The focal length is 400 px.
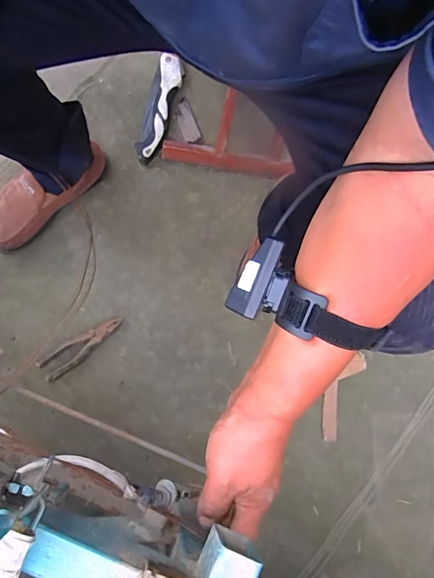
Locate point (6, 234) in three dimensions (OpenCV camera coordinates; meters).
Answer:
(-0.372, -0.095, 0.681)

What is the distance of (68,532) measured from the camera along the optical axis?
249mm

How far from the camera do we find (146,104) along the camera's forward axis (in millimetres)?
788

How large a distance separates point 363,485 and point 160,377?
41.6 centimetres

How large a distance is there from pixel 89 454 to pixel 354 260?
23.28 inches

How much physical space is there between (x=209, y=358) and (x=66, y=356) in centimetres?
25.8

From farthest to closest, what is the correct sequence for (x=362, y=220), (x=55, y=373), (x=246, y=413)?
(x=55, y=373)
(x=246, y=413)
(x=362, y=220)

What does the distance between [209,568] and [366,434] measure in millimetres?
584

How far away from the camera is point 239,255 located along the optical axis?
30.87 inches

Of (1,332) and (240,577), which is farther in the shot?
(1,332)

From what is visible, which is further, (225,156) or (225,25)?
(225,156)

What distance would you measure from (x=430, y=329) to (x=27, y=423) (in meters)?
0.617

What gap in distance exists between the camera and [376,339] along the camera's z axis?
31.3cm

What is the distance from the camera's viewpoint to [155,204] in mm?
767

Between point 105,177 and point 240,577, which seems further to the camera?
point 105,177

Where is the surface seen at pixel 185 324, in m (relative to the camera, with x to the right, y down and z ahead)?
(-0.060, 0.065, 0.737)

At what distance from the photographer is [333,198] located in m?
0.305

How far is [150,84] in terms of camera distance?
795 millimetres

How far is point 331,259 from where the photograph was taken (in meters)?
0.297

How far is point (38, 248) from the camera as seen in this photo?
732 mm

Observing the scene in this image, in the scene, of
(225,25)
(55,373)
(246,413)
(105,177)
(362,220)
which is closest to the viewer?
(225,25)

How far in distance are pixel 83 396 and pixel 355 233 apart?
563 mm

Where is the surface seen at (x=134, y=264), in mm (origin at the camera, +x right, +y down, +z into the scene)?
(-156, -45, 740)
